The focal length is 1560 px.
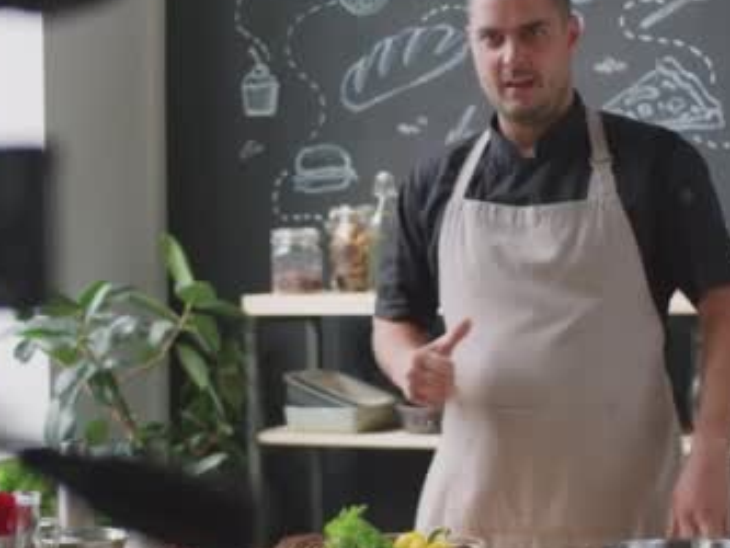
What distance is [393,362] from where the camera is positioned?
284 centimetres

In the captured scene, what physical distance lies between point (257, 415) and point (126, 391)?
0.42 m

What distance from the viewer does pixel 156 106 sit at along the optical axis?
4.80 metres

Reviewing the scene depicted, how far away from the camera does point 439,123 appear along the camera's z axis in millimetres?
4459

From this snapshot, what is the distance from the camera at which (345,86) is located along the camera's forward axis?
181 inches

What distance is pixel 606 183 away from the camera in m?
2.76

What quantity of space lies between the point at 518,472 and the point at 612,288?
362mm

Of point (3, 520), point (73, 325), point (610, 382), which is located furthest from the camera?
point (73, 325)

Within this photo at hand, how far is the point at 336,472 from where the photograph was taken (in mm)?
4626

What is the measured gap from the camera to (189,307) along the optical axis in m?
4.30

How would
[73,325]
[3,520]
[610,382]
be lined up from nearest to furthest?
1. [3,520]
2. [610,382]
3. [73,325]

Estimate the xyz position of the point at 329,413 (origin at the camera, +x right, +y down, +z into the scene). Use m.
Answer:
(-0.09, 0.37, 4.21)

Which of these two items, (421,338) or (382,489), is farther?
(382,489)

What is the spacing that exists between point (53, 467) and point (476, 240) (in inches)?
101

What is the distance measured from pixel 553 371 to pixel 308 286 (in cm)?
169

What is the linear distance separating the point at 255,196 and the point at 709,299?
2.27 m

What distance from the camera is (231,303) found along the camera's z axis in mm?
4735

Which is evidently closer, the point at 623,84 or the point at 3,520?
the point at 3,520

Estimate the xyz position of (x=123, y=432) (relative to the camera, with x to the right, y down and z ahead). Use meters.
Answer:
(-0.66, 0.44, 4.31)

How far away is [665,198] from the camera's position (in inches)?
107

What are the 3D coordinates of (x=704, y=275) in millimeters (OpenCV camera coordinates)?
(582, 2, 2651)

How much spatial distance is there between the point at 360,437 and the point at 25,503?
196 centimetres

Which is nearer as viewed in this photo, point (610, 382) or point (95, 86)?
point (610, 382)
